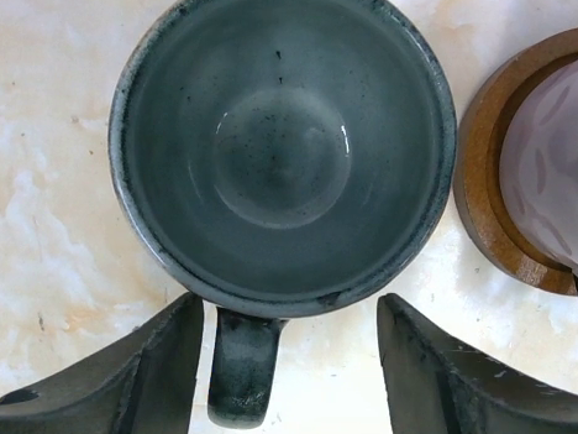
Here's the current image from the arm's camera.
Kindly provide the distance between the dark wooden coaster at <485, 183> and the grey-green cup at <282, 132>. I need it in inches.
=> 3.7 in.
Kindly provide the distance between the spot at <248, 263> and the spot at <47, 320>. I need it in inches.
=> 5.0 in.
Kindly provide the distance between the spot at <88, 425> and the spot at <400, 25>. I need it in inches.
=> 3.8 in.
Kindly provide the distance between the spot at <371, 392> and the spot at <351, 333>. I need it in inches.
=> 1.2 in.
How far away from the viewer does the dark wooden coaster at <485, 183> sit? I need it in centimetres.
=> 19.6 cm.
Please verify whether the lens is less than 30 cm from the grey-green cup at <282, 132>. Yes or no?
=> Yes.
